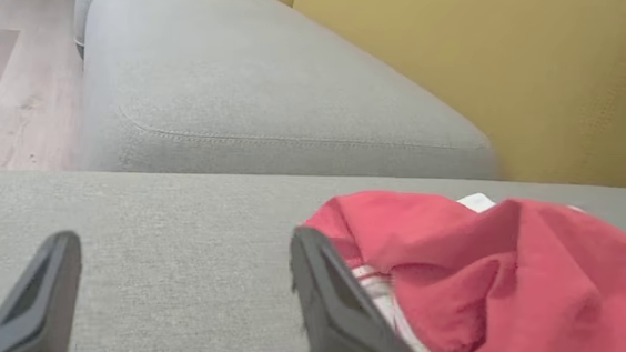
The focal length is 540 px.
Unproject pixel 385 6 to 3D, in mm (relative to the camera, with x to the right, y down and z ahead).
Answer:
(146, -359, 1229)

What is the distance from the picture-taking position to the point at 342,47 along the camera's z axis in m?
1.12

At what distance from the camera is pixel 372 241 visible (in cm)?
31.4

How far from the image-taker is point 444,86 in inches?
40.26

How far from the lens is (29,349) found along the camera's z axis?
0.228 feet

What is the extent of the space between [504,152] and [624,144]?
0.486 ft

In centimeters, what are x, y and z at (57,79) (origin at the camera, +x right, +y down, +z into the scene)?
(-83.7, -32.7, 168.0)

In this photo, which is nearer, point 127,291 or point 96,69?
point 127,291

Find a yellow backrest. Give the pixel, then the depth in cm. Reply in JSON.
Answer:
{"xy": [561, 19], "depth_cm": 82.9}

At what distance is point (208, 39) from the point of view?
36.69 inches

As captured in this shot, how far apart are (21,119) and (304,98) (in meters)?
0.95

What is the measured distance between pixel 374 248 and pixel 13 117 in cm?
133.7

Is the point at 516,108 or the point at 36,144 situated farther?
the point at 36,144

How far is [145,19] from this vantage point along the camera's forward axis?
103.7cm

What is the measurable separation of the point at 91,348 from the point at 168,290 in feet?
0.20

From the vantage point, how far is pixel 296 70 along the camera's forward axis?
33.41 inches

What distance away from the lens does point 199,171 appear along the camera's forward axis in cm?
65.2

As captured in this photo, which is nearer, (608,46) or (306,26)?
(608,46)
